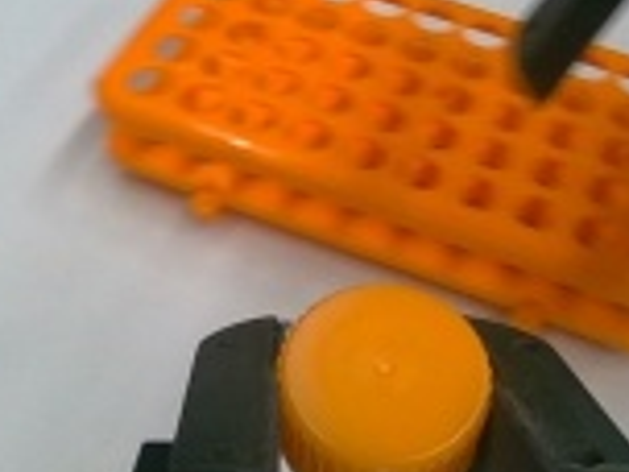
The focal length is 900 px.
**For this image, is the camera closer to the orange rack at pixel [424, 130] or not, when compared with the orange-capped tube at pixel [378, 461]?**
No

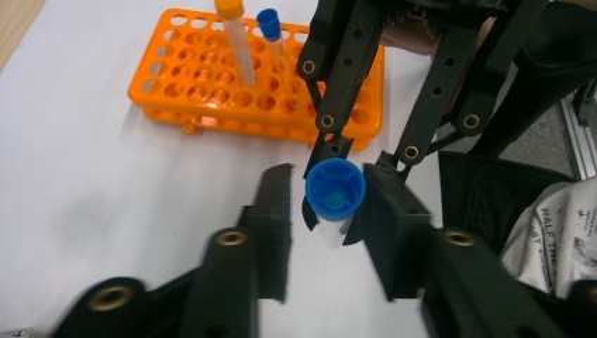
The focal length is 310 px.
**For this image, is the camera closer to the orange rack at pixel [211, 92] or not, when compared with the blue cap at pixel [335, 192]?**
No

